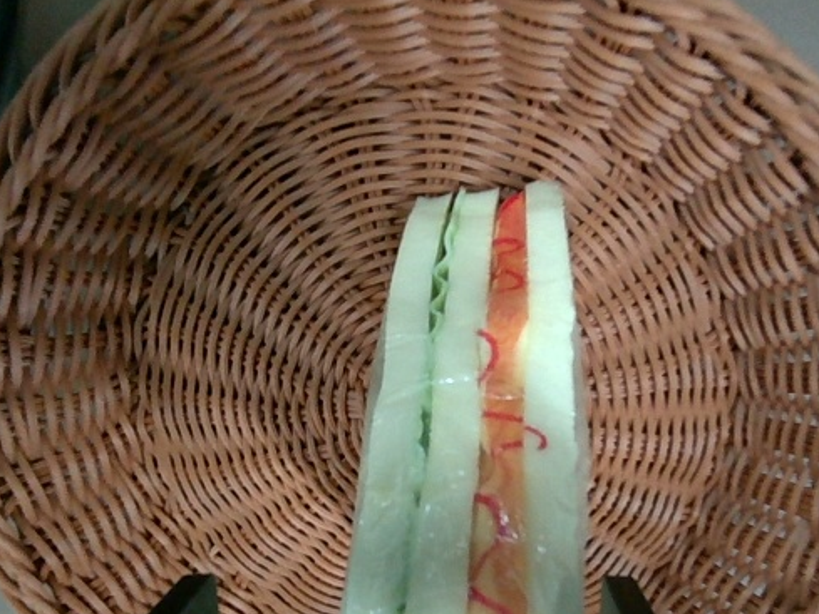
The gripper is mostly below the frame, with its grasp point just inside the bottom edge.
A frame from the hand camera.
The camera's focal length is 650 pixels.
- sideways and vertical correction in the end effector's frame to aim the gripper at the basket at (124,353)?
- left: 10.9 cm, then up: 4.8 cm
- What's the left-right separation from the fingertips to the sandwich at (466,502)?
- right: 1.3 cm
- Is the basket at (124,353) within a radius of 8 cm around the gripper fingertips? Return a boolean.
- false
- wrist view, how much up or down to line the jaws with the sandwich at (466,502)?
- up: 2.6 cm
